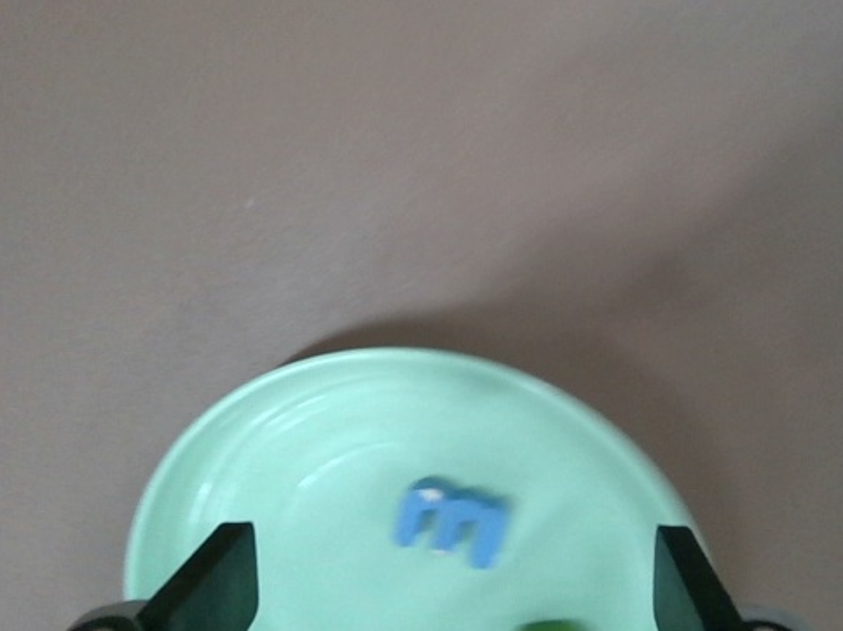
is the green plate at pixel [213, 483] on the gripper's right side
no
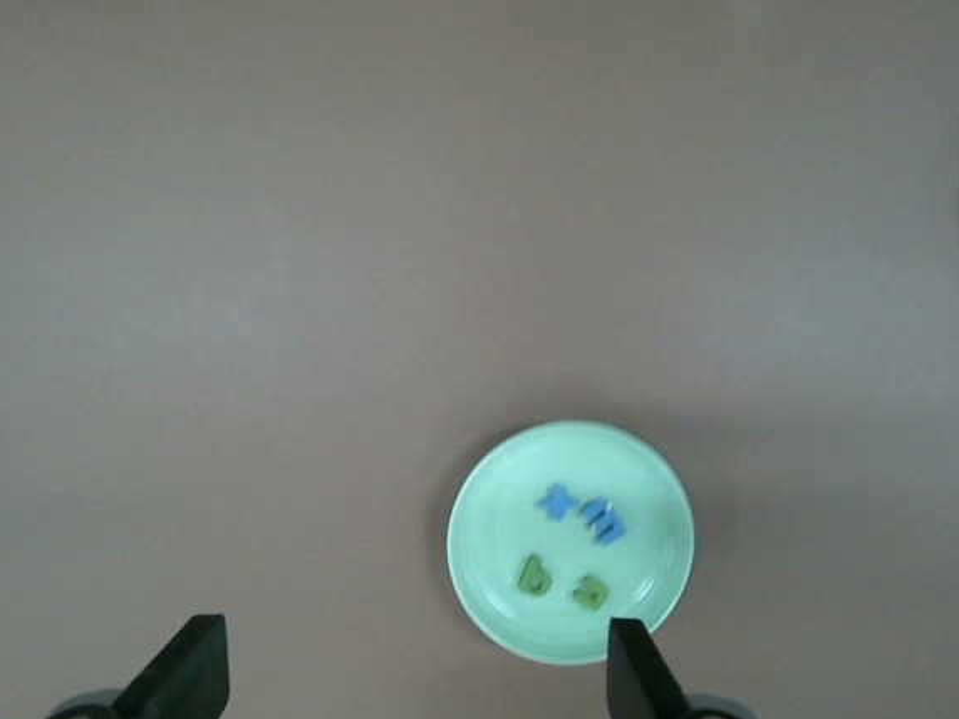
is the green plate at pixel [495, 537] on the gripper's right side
yes
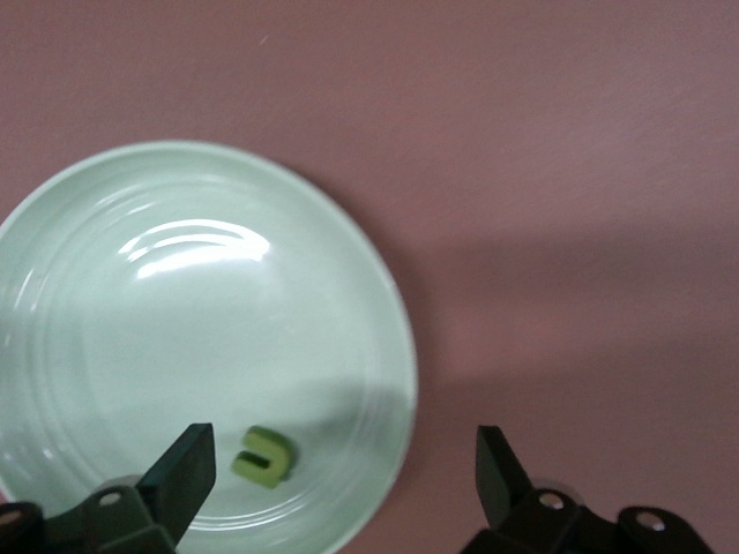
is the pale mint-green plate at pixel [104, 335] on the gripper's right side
no
